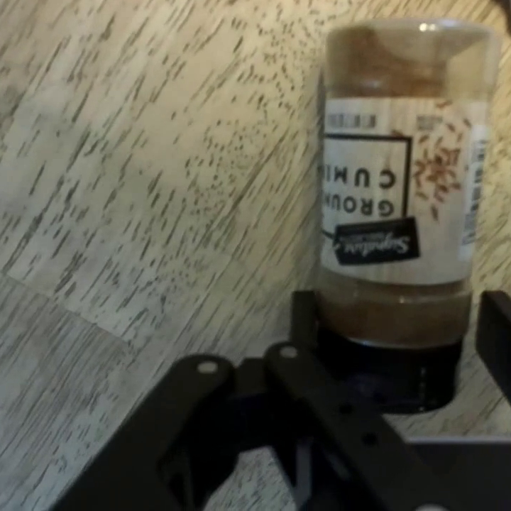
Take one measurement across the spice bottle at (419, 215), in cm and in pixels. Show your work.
Actual size ≈ 4.2 cm
Opposite edges: (321, 205), (475, 222)
Apparent size = √((475 − 321)² + (222 − 205)²) = 155 px
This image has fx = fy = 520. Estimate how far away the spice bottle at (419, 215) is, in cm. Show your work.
Distance = focal length × actual size / apparent size = 520 × 4.2 / 155 = 14.1 cm
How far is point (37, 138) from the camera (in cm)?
15.7
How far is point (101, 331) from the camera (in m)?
0.175
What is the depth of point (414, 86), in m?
0.126
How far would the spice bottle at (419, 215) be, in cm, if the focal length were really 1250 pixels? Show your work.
Distance = focal length × actual size / apparent size = 1250 × 4.2 / 155 = 33.9 cm
